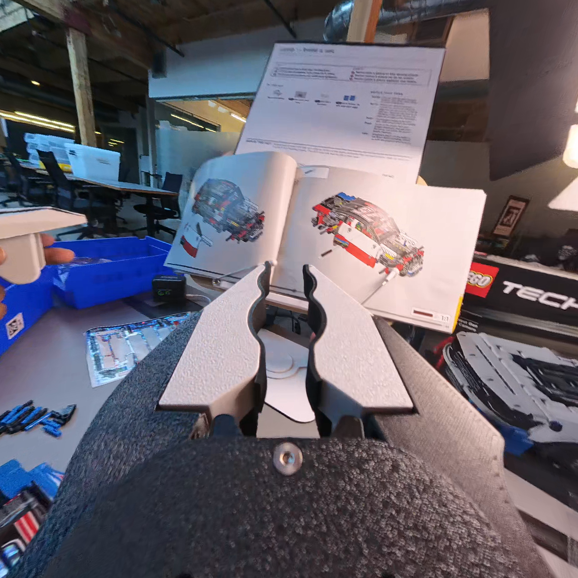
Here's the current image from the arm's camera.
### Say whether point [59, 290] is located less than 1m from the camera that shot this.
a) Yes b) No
a

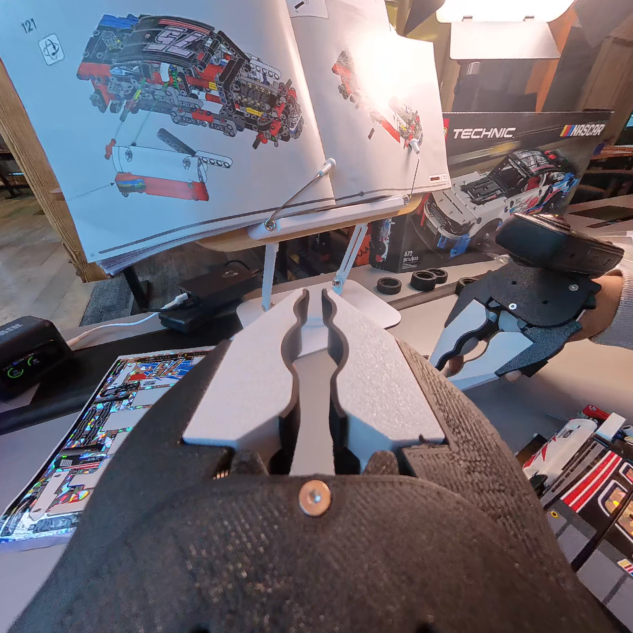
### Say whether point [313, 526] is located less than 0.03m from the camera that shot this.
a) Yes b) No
b

